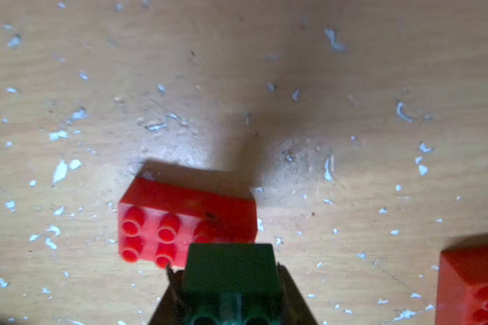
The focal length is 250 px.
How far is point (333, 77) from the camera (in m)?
0.10
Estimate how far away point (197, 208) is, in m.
0.11
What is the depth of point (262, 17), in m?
0.09
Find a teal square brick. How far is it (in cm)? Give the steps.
Location: (232, 288)
Opposite edges: (187, 303), (281, 303)
Apparent size = 281 - 187 = 94 px
True size ≈ 2.9 cm
Depth = focal length × true size / apparent size = 250 × 2.9 / 94 = 7.7 cm
